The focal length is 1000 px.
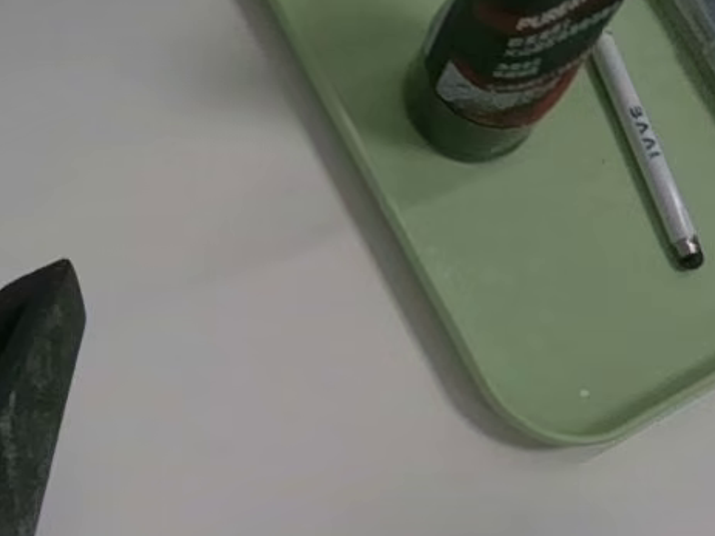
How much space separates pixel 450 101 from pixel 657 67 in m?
0.11

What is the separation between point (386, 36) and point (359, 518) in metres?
0.17

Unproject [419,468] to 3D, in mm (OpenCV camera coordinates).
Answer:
(19, 62, 304)

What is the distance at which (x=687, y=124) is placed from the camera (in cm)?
37.1

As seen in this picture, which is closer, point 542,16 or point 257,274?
point 542,16

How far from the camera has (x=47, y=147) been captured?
314 mm

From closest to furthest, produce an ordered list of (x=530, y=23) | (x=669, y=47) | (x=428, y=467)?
(x=530, y=23) < (x=428, y=467) < (x=669, y=47)

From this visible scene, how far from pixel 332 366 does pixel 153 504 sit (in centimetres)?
6.8

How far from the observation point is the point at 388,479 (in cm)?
30.1

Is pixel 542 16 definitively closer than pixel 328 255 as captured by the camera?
Yes

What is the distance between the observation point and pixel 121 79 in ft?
1.08

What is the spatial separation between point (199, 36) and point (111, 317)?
0.337ft

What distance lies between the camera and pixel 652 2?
0.39 meters

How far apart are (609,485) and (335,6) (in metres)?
0.19

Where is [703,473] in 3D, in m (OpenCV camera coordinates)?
(0.115, 0.068, 0.325)

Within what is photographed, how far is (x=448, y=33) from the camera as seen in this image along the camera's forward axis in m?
0.29

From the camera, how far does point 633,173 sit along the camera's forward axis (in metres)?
0.36

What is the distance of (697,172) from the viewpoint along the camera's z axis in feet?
1.20

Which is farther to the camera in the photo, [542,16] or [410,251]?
[410,251]

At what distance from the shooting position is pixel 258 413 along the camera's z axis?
0.30 m

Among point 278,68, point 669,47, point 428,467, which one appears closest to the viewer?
point 428,467

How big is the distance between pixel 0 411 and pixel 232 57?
0.26 meters

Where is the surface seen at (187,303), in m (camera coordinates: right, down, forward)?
(-0.052, 0.011, 0.306)
